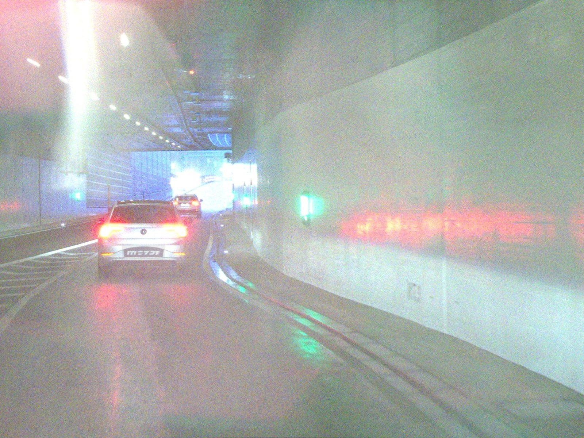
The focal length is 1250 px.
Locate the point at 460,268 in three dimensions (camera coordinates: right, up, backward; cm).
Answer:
(174, -51, -1289)

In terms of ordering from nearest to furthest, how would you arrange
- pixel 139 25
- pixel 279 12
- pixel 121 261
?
pixel 121 261 → pixel 279 12 → pixel 139 25

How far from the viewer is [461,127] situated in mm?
12765

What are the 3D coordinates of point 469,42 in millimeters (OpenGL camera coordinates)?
(1755, 1724, -12346)

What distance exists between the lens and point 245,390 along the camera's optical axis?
32.9 feet

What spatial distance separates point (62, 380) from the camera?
10.3 m

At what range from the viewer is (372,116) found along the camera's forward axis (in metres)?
16.7

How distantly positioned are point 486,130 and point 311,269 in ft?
32.7

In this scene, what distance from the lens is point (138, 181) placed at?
22261mm

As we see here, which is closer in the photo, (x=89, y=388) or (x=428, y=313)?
(x=89, y=388)

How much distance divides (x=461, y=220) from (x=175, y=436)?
542cm

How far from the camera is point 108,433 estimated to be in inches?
323

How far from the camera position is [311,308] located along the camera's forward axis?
17.1 meters

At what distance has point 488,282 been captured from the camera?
11.9 metres

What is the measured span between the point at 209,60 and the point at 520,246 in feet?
78.6

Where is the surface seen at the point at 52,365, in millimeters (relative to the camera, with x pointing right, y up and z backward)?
(-2175, -1329, -11358)

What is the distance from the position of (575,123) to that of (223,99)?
3800 cm

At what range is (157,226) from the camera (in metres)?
22.2

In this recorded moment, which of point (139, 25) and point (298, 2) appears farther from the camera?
point (139, 25)

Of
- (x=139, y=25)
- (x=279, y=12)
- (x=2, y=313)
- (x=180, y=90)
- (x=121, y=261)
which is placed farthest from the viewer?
(x=180, y=90)

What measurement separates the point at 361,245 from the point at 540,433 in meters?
9.34

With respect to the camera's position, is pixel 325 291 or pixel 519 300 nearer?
pixel 519 300

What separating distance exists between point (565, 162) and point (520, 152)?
4.17 ft
